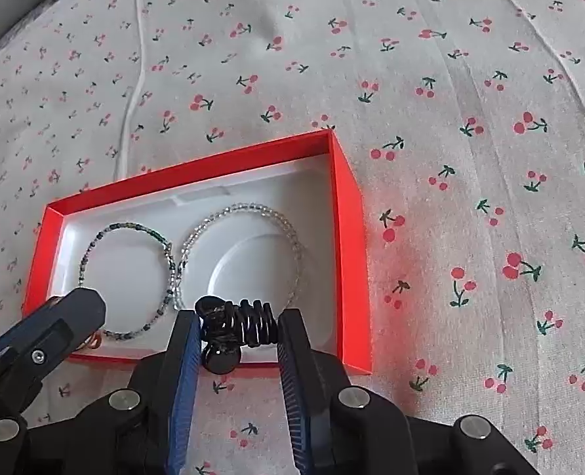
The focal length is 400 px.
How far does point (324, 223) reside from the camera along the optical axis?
0.16 meters

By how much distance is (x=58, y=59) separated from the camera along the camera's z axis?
35.8cm

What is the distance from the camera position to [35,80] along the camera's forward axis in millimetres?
367

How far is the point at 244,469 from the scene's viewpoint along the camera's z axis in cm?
16.9

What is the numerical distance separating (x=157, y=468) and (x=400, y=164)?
0.18 meters

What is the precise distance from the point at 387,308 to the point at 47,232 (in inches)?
7.73

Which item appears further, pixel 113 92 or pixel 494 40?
pixel 113 92

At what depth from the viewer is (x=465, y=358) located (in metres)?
0.15

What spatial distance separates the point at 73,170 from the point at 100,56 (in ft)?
0.43

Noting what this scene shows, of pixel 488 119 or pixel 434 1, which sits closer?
pixel 488 119

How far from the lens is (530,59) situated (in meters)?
0.18

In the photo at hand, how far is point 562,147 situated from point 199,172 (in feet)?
0.60

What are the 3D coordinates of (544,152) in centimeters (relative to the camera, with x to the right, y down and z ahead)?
(12.6, -3.9, 16.8)

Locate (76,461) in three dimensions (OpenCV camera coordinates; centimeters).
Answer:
(-3.6, 4.0, 5.5)

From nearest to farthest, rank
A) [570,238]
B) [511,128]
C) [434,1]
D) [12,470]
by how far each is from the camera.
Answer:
[12,470] < [570,238] < [511,128] < [434,1]

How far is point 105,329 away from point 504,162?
0.710 feet

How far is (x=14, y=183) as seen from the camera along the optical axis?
1.091 feet

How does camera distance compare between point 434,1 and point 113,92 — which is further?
point 113,92

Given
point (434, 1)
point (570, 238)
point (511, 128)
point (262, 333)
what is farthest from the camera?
point (434, 1)

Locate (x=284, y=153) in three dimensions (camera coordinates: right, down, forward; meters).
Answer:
(-0.003, -0.036, 0.172)

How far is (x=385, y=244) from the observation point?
0.19 metres

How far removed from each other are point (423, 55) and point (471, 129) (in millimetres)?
55

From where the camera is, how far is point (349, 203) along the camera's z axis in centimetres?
16.7
